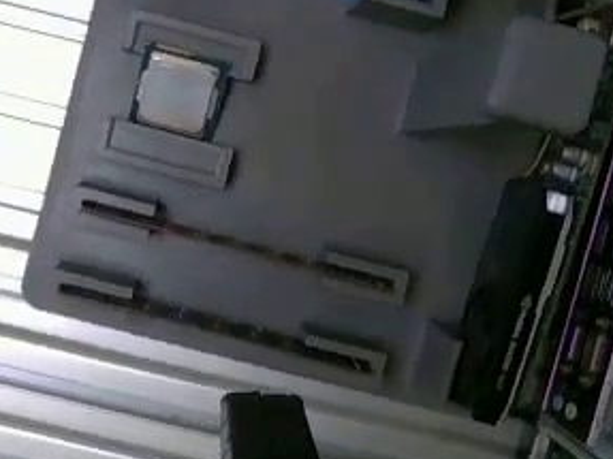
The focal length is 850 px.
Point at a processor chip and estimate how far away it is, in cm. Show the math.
Pixel: (180, 90)
Opposite edges: (137, 82), (218, 102)
Size in pixels = √((218 - 137)² + (102 - 82)²) = 83 px
True size ≈ 3.5 cm
Depth = focal length × true size / size in pixels = 850 × 3.5 / 83 = 35.8 cm
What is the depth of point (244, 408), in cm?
16.0
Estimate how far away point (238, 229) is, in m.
0.370
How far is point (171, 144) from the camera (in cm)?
36.1
